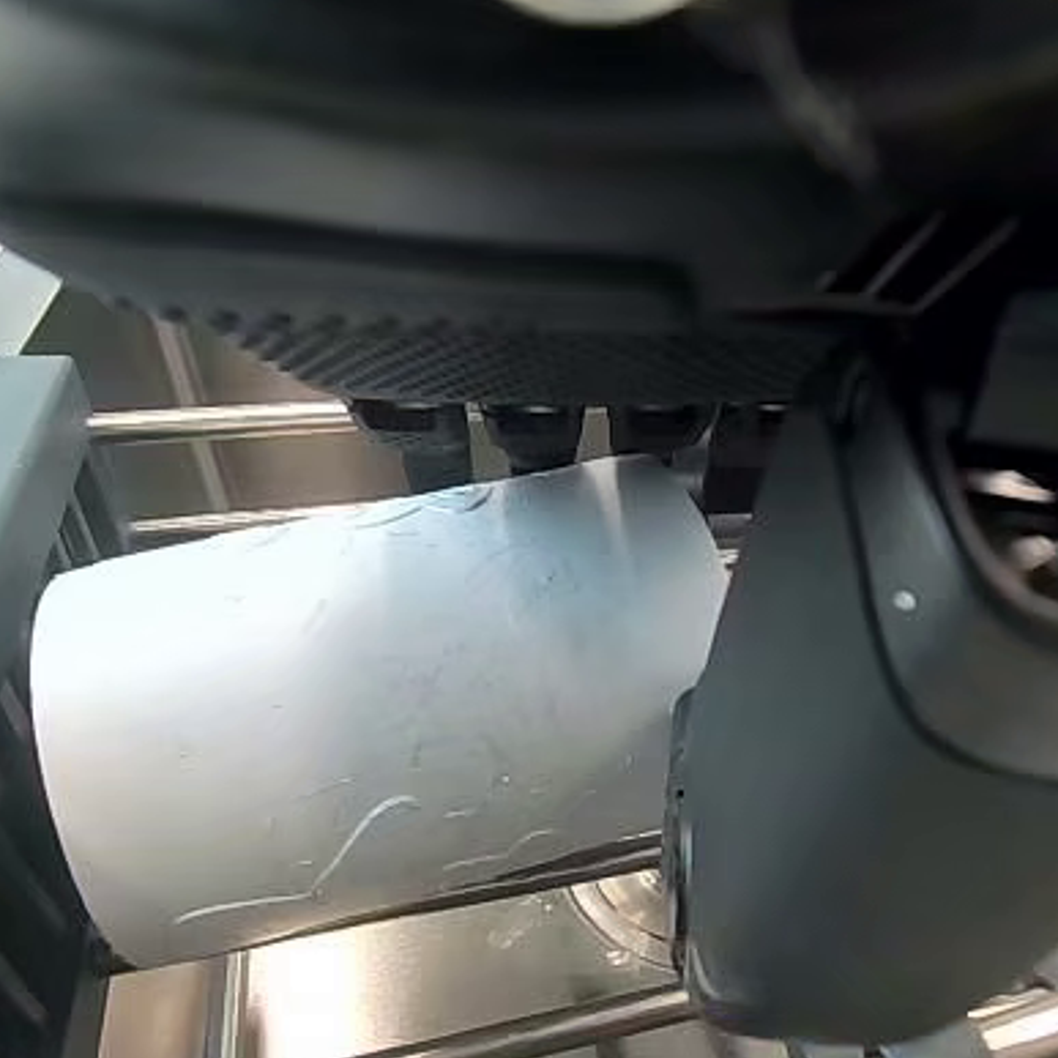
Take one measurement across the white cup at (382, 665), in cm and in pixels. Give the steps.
Actual span ≈ 5.8 cm
Edge pixels: (348, 512), (434, 899)
Apparent span = √((434 - 348)² + (899 - 512)²) = 396 px
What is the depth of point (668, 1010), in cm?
12.3
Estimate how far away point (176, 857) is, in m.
0.106
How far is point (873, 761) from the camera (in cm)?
5.7
